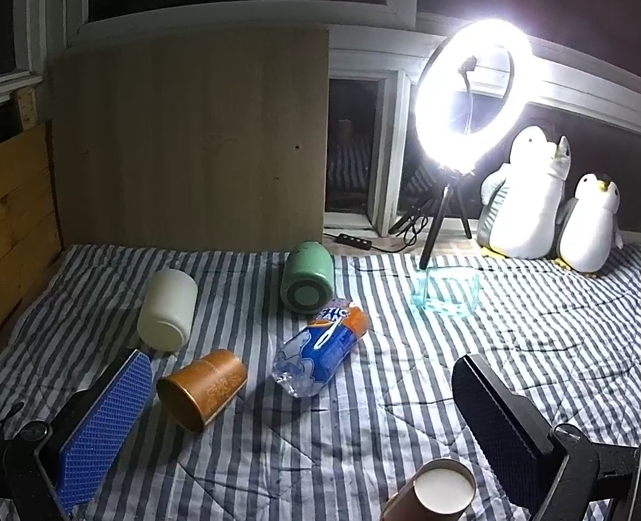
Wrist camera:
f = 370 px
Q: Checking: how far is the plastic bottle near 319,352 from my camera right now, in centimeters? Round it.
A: Depth: 40 cm.
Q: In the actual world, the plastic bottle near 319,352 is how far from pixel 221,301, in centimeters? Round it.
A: Straight line: 22 cm.
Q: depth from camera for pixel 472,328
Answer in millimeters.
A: Maybe 526 mm.
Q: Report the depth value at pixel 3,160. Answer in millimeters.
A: Pixel 3,160 sits about 458 mm away.
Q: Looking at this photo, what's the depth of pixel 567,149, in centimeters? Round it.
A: I'd estimate 62 cm.
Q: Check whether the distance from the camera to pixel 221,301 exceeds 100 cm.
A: No.
